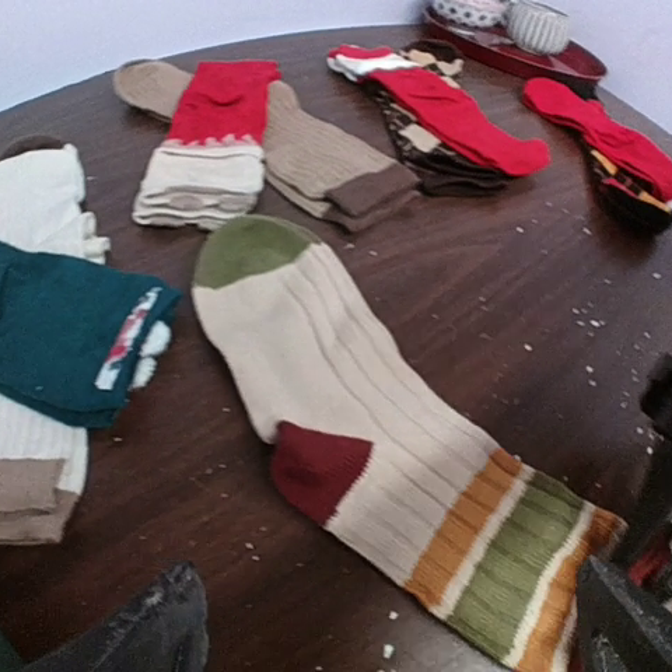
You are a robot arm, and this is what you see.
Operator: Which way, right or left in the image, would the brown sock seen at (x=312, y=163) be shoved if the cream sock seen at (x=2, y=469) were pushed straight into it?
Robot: Right
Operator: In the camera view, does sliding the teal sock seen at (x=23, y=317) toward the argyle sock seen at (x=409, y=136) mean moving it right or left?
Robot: Right
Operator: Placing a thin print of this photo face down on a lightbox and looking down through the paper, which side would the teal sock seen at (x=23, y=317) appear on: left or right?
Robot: Right
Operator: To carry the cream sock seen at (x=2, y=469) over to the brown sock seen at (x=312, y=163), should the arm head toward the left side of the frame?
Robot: No
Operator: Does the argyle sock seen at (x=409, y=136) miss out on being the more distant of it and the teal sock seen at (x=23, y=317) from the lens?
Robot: No
